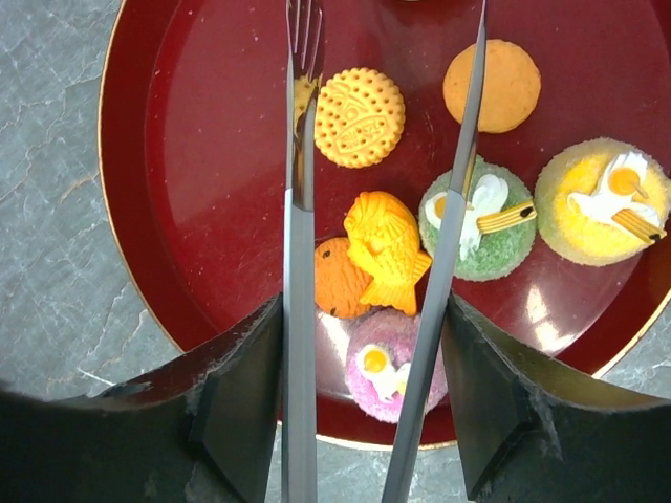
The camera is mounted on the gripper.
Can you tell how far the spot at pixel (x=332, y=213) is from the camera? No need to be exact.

24cm.

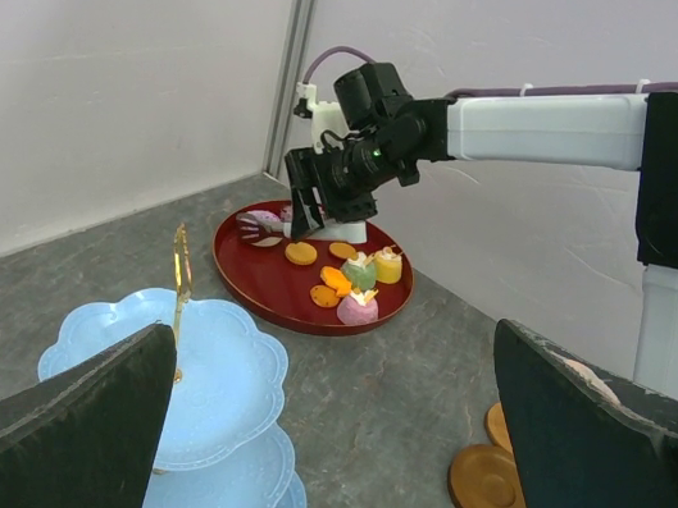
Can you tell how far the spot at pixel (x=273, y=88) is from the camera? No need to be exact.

98cm.

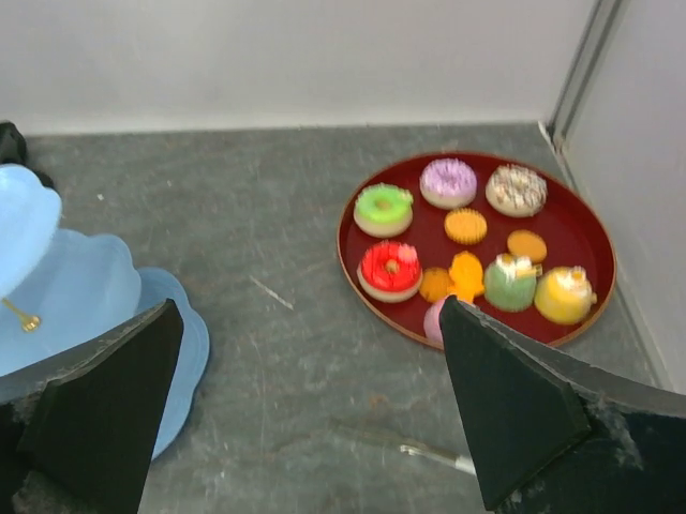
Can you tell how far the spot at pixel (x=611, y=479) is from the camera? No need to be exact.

7cm.

